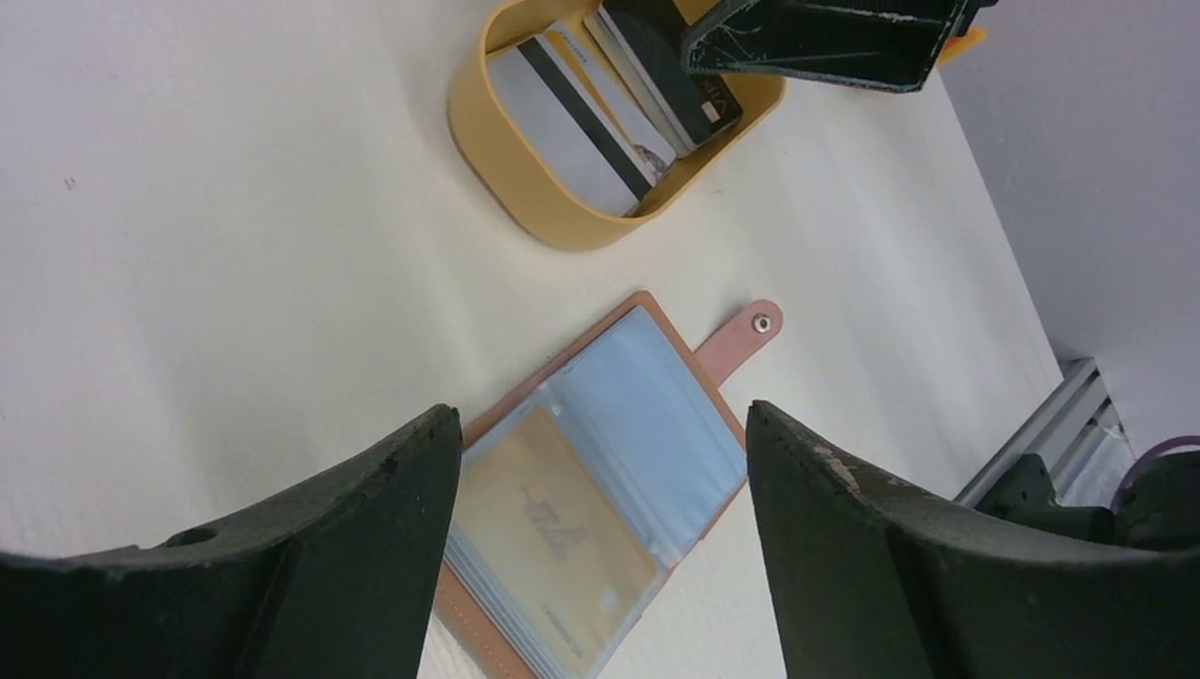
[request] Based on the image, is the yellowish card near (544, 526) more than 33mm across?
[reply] Yes
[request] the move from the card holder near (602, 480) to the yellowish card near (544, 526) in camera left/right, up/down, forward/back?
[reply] Left: 21mm, then down: 13mm, then back: 20mm
